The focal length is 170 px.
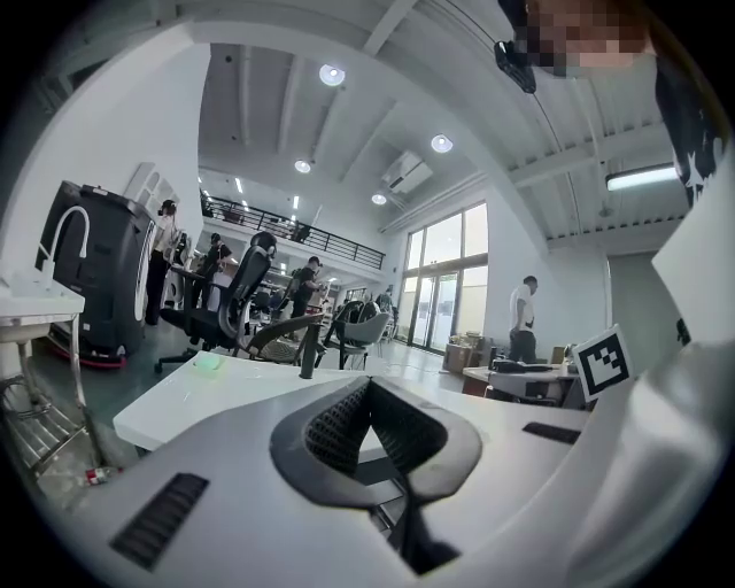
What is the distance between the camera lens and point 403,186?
4886 mm

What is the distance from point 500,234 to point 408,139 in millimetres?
3506

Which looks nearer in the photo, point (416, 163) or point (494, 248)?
point (494, 248)

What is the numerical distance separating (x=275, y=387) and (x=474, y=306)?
4394mm

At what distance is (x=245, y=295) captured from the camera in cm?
116.1

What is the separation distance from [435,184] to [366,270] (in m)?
3.862

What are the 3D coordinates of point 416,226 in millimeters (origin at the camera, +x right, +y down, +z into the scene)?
(1823, -2452, 6021)

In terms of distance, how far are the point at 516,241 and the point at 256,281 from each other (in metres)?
4.311

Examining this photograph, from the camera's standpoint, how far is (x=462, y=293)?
416.8 centimetres

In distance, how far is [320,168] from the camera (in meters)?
5.370

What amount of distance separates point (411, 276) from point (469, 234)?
231.8cm

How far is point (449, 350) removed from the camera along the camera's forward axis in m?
3.091

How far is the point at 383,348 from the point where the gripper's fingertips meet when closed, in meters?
4.418

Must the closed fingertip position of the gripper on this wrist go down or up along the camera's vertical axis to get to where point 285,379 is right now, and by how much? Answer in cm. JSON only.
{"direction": "down", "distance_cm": 19.6}

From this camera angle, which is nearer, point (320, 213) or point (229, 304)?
point (229, 304)

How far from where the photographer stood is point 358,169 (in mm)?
5228

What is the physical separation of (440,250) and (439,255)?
14.9 centimetres

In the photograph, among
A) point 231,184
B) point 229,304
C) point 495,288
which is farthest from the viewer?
point 231,184

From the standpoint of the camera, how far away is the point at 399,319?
236.09 inches

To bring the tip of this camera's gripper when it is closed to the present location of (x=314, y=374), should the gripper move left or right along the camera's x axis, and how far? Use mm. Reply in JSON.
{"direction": "left", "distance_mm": 184}

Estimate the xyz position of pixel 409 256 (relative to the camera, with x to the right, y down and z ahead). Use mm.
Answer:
(1582, -1362, 6253)

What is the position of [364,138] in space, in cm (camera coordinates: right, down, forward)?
(-6.2, -463.7, 416.2)

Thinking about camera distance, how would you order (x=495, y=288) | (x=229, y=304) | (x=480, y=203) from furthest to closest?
(x=480, y=203) > (x=495, y=288) > (x=229, y=304)

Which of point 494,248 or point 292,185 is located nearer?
point 494,248

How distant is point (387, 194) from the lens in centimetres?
552.2

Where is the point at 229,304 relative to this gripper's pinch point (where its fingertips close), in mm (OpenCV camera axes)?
(-874, 20, 815)

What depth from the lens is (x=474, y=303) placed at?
3769mm
